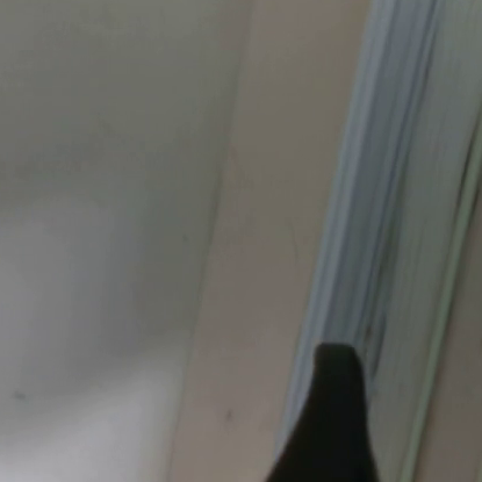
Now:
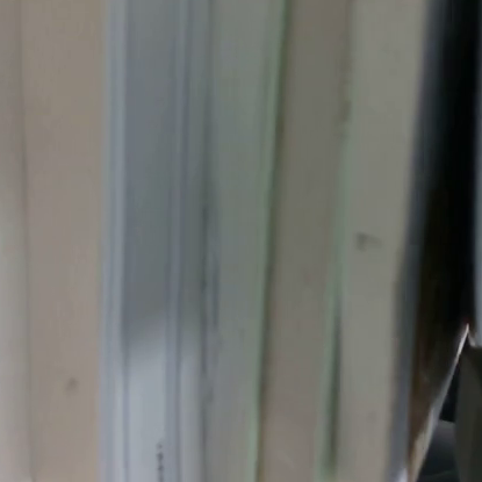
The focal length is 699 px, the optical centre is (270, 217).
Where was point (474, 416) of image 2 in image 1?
on the gripper
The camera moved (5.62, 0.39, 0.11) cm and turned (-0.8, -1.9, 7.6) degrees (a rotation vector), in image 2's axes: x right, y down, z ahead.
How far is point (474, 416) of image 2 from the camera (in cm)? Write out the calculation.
Match in image 1: it moves with the camera, so can't triangulate
Depth ~ 9.9 cm
